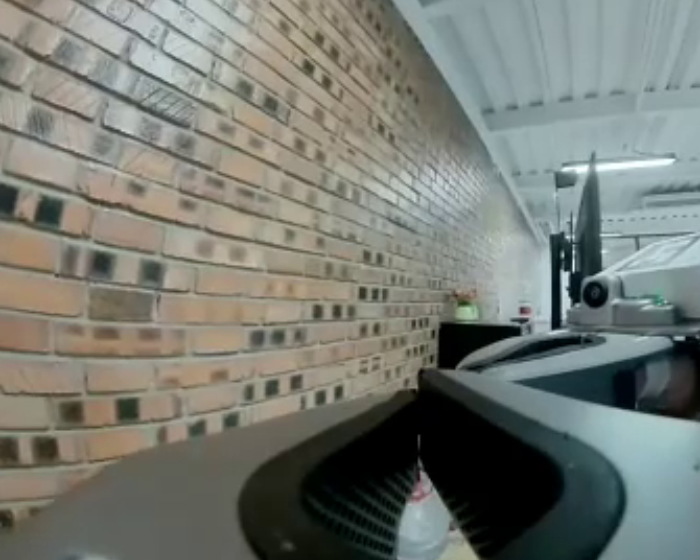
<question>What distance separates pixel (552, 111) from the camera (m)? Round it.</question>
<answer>I'd estimate 2.55 metres.</answer>
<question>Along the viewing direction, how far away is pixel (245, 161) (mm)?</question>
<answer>Pixel (245, 161) sits about 697 millimetres away.</answer>
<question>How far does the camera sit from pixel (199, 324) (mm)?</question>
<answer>Somewhere near 645 millimetres.</answer>
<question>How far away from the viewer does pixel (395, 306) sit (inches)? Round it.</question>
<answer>I'd say 51 inches.</answer>
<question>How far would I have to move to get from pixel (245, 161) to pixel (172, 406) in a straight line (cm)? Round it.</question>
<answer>Best guess: 53 centimetres.</answer>
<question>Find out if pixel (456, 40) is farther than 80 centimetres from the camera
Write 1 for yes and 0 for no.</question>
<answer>1</answer>
